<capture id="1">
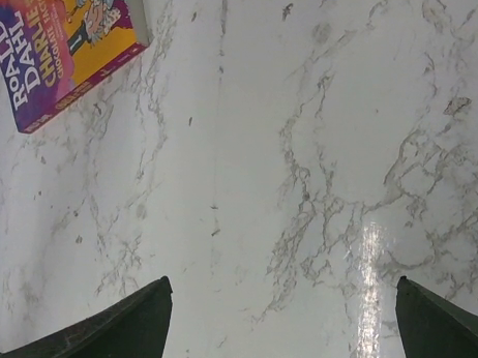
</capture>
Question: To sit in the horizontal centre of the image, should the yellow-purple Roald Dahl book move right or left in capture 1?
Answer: Right.

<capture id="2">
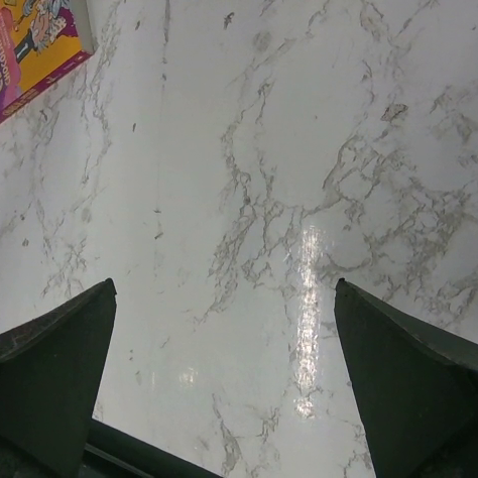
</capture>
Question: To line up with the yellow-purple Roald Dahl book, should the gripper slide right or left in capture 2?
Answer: Left.

